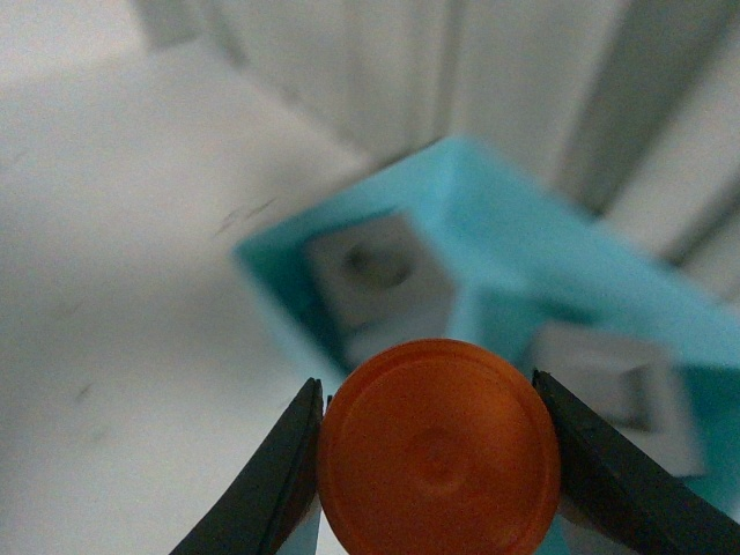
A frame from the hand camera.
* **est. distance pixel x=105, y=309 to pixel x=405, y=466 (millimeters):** 361
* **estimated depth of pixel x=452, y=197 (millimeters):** 413
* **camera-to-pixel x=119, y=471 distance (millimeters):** 292
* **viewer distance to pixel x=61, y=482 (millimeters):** 287
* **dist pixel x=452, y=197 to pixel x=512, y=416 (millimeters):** 349
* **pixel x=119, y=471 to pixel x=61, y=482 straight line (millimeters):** 34
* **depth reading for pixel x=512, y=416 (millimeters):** 83
